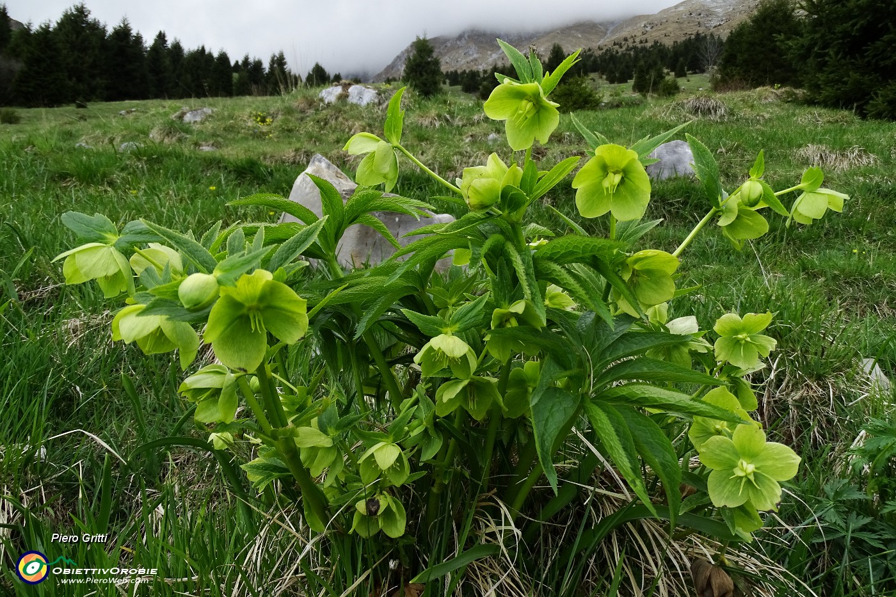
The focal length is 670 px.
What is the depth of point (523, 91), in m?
0.38
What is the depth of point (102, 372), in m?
0.80
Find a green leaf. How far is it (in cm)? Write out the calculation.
Pixel: (665, 402)
Endpoints: (600, 393), (740, 420)
Size in the image = √((740 − 600)² + (420 − 393)²) = 143 px
Real size ≈ 7.9 cm
Distance = focal length × real size / size in the image = 670 × 7.9 / 143 = 37.0 cm
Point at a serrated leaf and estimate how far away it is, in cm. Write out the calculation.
Pixel: (656, 455)
Endpoints: (633, 409), (674, 527)
Size in the image = √((674 − 633)² + (527 − 409)²) = 125 px
Real size ≈ 6.7 cm
Distance = focal length × real size / size in the image = 670 × 6.7 / 125 = 35.9 cm
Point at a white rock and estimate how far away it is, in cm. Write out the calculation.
Pixel: (358, 234)
Endpoints: (297, 182), (443, 270)
Size in the image = √((443 − 297)² + (270 − 182)²) = 170 px
Real size ≈ 33.4 cm
Distance = focal length × real size / size in the image = 670 × 33.4 / 170 = 131.6 cm
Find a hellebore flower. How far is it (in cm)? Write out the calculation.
Pixel: (747, 468)
Endpoints: (700, 461), (795, 472)
Size in the image = √((795 − 700)² + (472 − 461)²) = 96 px
Real size ≈ 5.7 cm
Distance = focal length × real size / size in the image = 670 × 5.7 / 96 = 39.8 cm
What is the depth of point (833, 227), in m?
1.74
